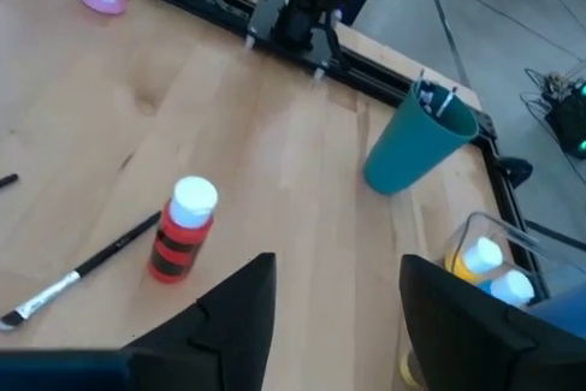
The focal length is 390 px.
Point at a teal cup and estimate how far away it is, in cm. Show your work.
Position in the image: (421, 138)
Endpoints: (386, 125), (442, 160)
Apparent span = √((442 - 386)² + (160 - 125)²) = 66 px
Real span ≈ 7.2 cm
Distance from the camera = focal length × real span / apparent span = 390 × 7.2 / 66 = 42.5 cm
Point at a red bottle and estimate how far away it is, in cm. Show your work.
Position in the image: (185, 217)
Endpoints: (161, 220), (203, 240)
Apparent span = √((203 - 161)² + (240 - 220)²) = 47 px
Real span ≈ 3.0 cm
Distance from the camera = focal length × real span / apparent span = 390 × 3.0 / 47 = 24.9 cm
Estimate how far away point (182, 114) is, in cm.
41.6
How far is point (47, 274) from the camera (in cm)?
27.3
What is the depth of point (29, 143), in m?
0.324
